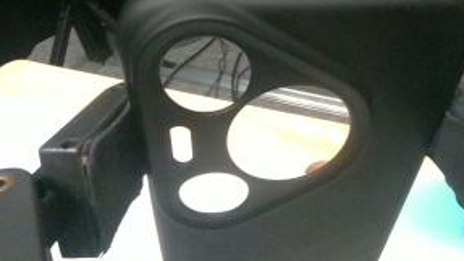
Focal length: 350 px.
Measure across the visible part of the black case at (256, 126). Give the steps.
True size ≈ 7.0 cm
Edges: (138, 126), (438, 126)
Size in the image = 438 - 138 = 300 px
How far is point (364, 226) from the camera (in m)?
0.098
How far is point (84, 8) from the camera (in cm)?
147.2
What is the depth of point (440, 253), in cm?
29.4
